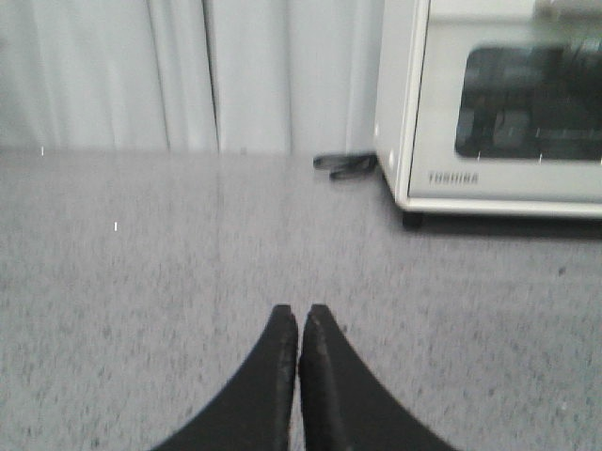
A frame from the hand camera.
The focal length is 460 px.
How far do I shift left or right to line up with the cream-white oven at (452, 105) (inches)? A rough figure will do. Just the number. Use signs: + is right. +5
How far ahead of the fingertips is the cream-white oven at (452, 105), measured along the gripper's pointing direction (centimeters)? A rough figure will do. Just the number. 27
